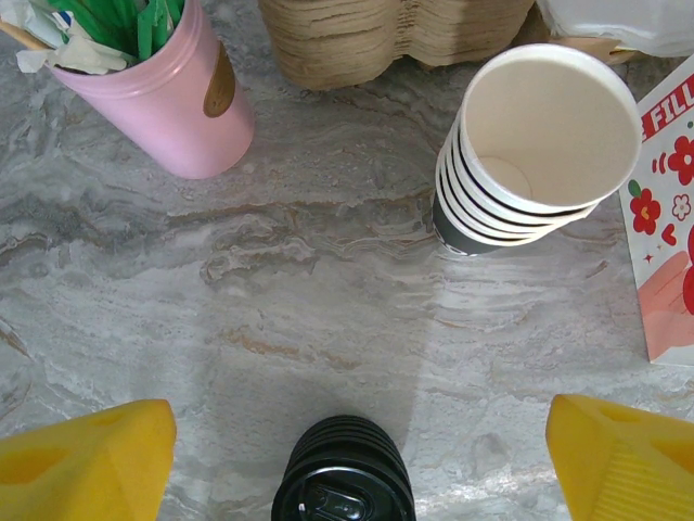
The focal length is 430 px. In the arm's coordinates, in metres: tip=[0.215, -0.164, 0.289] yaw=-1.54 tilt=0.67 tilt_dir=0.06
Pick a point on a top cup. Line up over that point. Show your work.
Top cup: at (550, 122)
Spot straight below the gripper: (365, 375)
Gap right in the image ≈ 0.110 m
Gap up in the image ≈ 0.148 m
Image right, in the arm's axes = (cos(yaw), sin(yaw)) = (cos(-1.54), sin(-1.54)) = (0.031, -1.000)
Image up, in the arm's axes = (-sin(yaw), cos(yaw)) = (1.000, 0.031)
Move = gap right · image right + gap up · image up = 0.110 · (0.031, -1.000) + 0.148 · (1.000, 0.031) = (0.151, -0.105) m
Target = tip + move = (0.215, -0.164) + (0.151, -0.105) = (0.366, -0.269) m
Length of the move = √(0.151² + (-0.105)²) = 0.184 m
Lined up already (within 0.02 m)? 0.184 ≥ 0.02, so no
